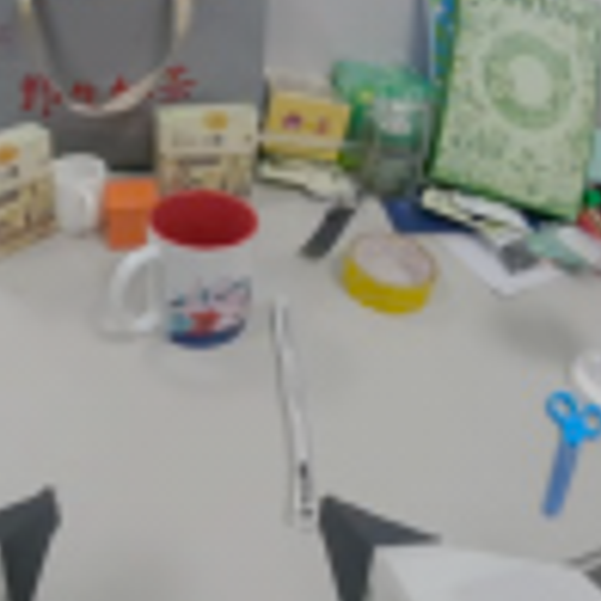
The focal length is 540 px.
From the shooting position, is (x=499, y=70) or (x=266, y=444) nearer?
(x=266, y=444)

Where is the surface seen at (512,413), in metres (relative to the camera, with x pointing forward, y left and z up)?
(0.401, -0.173, -0.091)

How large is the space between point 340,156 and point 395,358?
0.293 m

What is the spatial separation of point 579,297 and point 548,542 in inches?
12.14

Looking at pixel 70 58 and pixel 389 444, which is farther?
pixel 70 58

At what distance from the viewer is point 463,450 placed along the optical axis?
0.368 m

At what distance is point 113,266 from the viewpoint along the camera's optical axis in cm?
46.3

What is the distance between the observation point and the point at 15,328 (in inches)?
15.16

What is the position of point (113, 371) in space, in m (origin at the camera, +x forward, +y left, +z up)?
(0.372, 0.134, -0.053)

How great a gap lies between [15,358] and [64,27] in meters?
0.308

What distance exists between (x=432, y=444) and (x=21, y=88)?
0.509m

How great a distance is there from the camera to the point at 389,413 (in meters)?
0.386

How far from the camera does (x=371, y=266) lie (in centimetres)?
50.8

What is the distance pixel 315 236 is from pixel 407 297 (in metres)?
0.127

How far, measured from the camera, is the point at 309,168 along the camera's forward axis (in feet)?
2.048

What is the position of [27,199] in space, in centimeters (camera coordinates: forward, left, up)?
(43.5, 24.5, 9.1)

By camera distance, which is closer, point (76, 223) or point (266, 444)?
point (266, 444)

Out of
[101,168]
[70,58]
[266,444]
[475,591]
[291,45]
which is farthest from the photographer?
[291,45]

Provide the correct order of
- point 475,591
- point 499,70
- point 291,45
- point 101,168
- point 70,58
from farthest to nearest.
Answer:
point 291,45 → point 499,70 → point 101,168 → point 70,58 → point 475,591

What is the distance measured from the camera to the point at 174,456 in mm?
329

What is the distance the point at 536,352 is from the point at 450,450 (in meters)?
0.155

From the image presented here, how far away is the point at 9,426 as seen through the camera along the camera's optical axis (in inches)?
12.47

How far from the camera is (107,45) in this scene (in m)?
0.445
